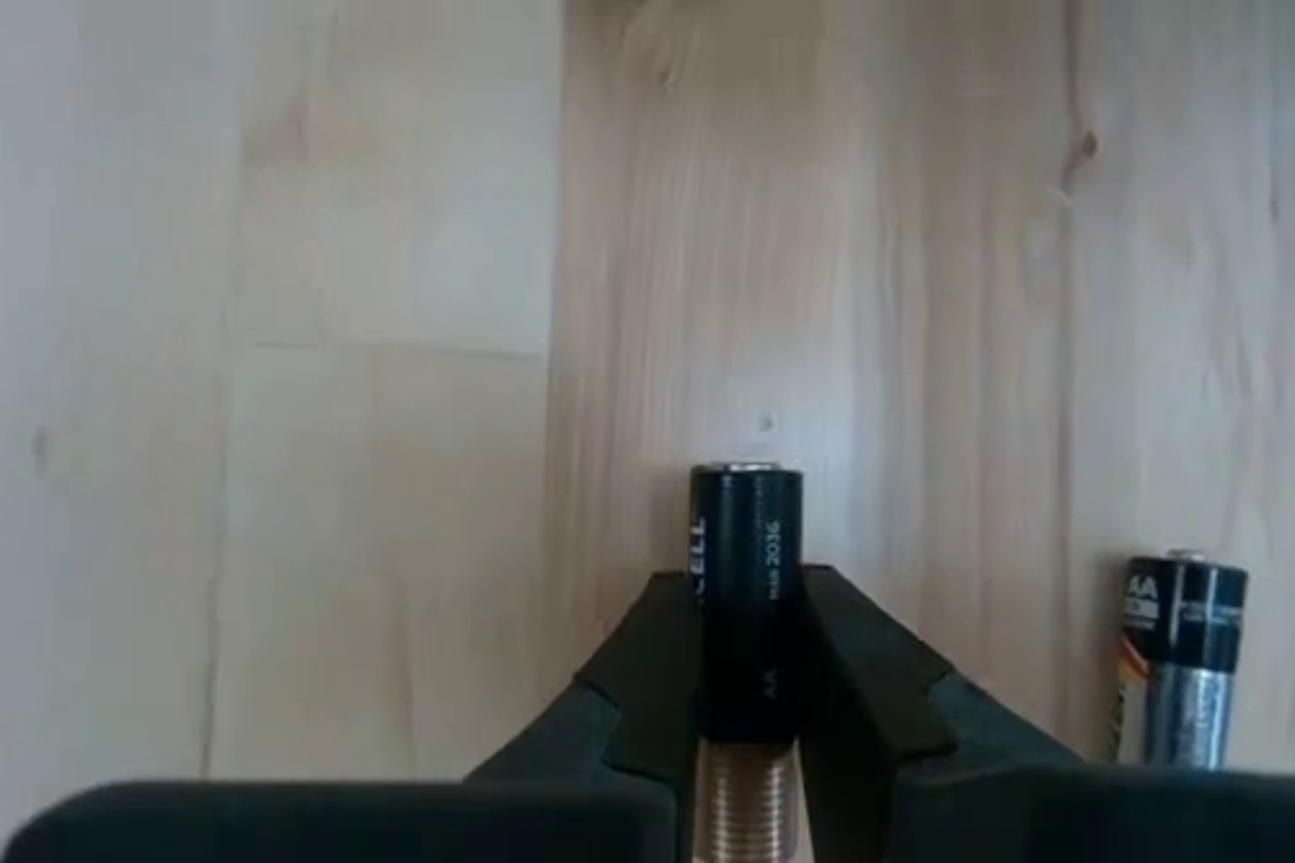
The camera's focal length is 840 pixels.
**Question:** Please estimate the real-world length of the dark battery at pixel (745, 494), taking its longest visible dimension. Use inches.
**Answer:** 1.2 in.

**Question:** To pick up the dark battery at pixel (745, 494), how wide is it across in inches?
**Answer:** 0.5 in.

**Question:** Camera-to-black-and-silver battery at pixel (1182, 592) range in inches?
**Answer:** 4.4 in.

